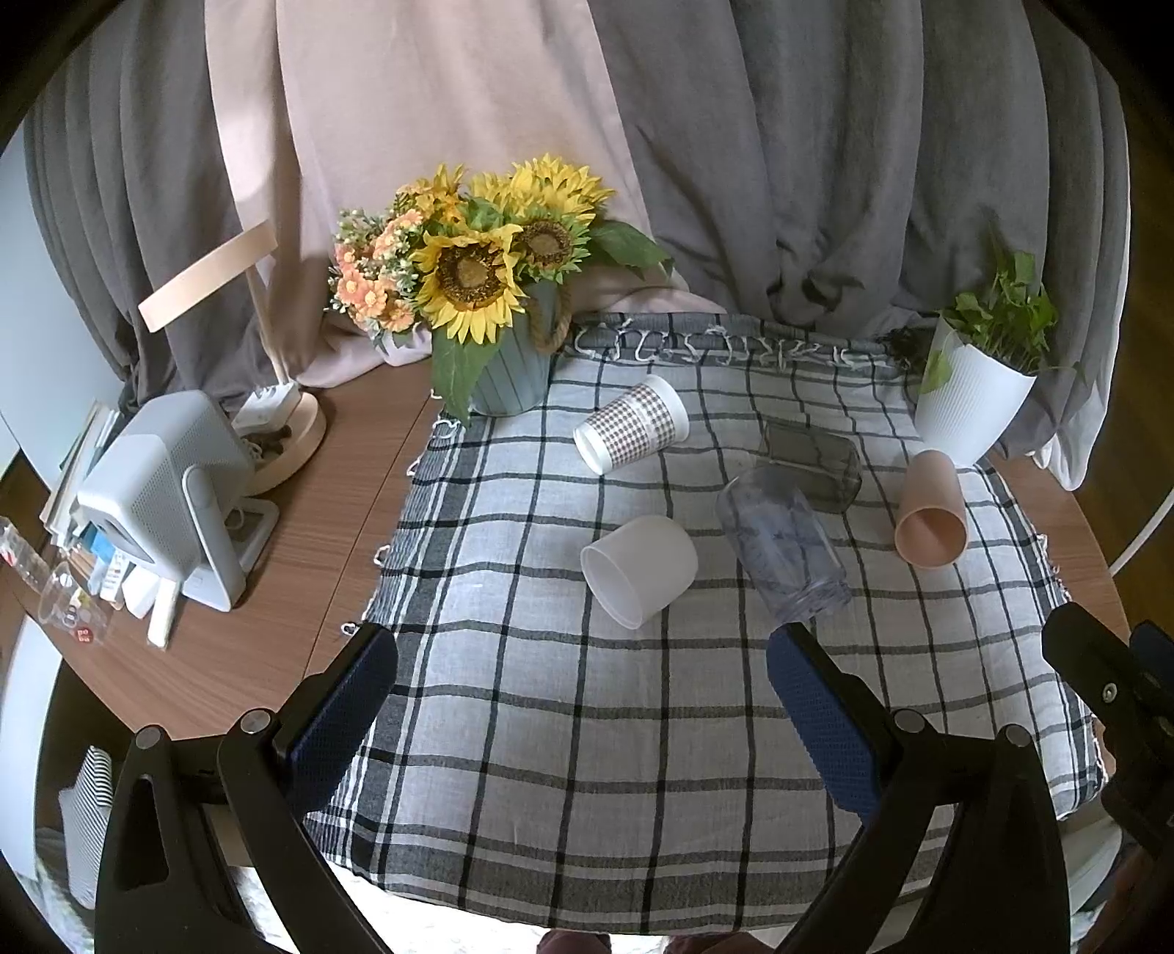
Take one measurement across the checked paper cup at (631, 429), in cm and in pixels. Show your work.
Real span ≈ 6.2 cm
Edge pixels: (612, 400), (649, 455)
Span in pixels = √((649 - 612)² + (455 - 400)²) = 66 px
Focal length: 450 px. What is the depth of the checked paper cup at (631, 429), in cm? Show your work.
Depth = focal length · real span / span in pixels = 450 · 6.2 / 66 = 42.3 cm
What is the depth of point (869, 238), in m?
0.361
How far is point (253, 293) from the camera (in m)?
0.440
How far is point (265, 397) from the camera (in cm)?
49.1
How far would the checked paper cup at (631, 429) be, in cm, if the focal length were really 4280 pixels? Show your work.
Depth = focal length · real span / span in pixels = 4280 · 6.2 / 66 = 402.1 cm
